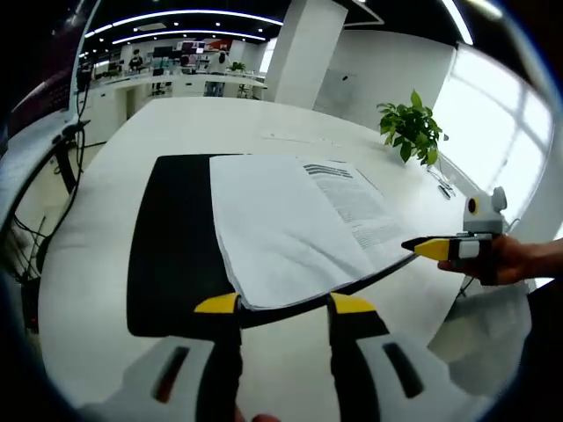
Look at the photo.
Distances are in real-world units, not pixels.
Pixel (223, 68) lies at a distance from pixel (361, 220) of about four hundred fifty-eight centimetres.
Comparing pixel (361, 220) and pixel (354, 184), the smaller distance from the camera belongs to pixel (361, 220).
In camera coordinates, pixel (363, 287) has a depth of twenty-one centimetres.
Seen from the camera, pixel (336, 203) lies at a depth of thirty-one centimetres.
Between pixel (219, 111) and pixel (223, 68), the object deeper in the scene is pixel (223, 68).
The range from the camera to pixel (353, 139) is seventy-eight centimetres.
